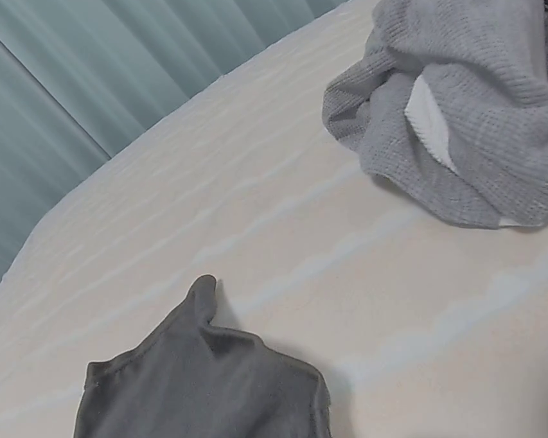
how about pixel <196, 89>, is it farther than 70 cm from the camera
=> Yep
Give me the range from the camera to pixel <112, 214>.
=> 54.3 cm
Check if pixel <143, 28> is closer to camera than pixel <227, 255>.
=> Nope
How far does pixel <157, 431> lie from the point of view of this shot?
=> 15.8 cm
